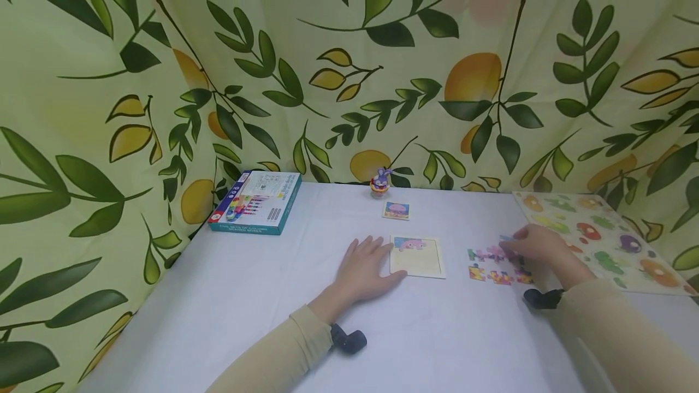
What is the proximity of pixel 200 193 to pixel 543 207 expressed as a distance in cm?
83.2

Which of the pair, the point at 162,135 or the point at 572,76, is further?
the point at 572,76

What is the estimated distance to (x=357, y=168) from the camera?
68.8 centimetres

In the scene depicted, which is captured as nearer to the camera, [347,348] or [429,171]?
[347,348]

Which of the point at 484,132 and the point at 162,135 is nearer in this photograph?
the point at 162,135

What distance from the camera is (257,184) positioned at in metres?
0.69

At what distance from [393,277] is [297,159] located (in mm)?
432

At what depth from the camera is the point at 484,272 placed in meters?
0.51

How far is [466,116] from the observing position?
52.8 cm

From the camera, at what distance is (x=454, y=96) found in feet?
1.68

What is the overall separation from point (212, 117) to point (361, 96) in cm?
38.2

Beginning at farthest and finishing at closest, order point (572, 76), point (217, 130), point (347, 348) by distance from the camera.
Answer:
point (217, 130) > point (572, 76) > point (347, 348)

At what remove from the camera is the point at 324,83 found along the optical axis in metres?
0.53

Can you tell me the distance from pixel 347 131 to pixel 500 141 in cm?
35.6

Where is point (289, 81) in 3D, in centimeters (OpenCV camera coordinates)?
(-12.7, -27.7, 54.6)

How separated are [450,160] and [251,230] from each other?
0.52 metres

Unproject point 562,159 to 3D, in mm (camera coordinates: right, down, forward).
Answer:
(512, -100, 605)

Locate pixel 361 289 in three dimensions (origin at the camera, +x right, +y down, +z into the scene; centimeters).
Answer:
(2.4, 18.1, 44.5)

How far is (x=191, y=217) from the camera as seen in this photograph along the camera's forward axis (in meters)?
0.56

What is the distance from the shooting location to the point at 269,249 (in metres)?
0.56

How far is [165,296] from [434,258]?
53.3 centimetres

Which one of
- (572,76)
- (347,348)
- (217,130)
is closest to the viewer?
(347,348)

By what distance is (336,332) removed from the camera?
39.0cm
